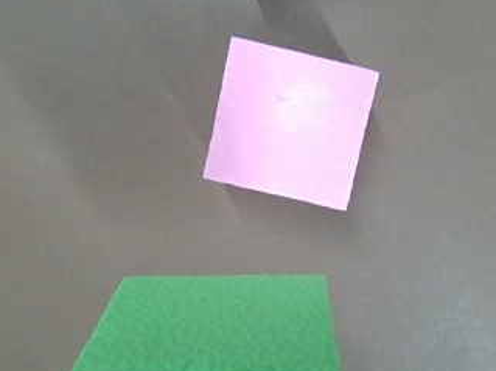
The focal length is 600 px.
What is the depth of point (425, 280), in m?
0.321
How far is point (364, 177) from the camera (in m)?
0.312
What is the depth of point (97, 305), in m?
0.329
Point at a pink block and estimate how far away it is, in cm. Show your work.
Pixel: (294, 109)
Edge pixels: (218, 107), (361, 140)
Size in the image = √((361 − 218)² + (140 − 107)²) = 147 px
True size ≈ 6.1 cm
Depth = focal length × true size ÷ size in the image = 600 × 6.1 ÷ 147 = 24.9 cm
